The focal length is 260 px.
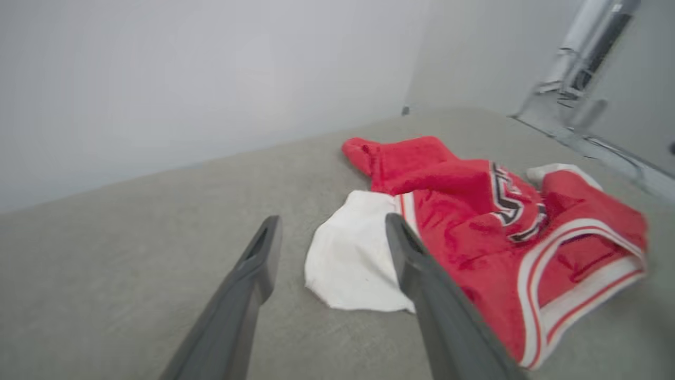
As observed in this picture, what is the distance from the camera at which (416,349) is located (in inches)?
7.24

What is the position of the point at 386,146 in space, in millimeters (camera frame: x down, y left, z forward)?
(-44, -63, 314)

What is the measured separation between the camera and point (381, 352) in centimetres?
18.1

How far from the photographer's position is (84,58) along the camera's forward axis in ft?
0.96

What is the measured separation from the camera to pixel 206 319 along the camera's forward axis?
62 mm

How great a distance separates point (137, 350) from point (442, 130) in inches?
18.70

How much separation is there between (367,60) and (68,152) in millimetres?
525

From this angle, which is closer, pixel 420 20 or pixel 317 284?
pixel 317 284

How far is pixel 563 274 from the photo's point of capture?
0.22 m

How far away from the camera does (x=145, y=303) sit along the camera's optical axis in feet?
0.63

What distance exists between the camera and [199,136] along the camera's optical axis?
16.90 inches

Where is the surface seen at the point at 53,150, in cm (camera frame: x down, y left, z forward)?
(-4.3, 36.7, 32.2)

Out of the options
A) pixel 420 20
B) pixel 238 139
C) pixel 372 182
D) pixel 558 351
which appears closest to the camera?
pixel 558 351

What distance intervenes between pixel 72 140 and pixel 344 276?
15.57 inches

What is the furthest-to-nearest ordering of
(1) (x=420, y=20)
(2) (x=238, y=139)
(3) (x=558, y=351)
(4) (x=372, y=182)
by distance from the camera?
(1) (x=420, y=20), (2) (x=238, y=139), (4) (x=372, y=182), (3) (x=558, y=351)

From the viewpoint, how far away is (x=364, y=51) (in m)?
0.53

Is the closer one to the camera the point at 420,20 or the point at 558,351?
the point at 558,351

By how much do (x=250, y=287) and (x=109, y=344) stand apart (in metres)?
0.18

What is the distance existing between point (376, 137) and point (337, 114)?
19.9cm

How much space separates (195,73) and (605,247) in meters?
0.52

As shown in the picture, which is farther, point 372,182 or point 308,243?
point 372,182

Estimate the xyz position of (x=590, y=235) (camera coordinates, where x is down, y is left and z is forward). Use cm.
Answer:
(4.6, -22.6, 21.8)

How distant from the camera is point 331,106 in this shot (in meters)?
0.56
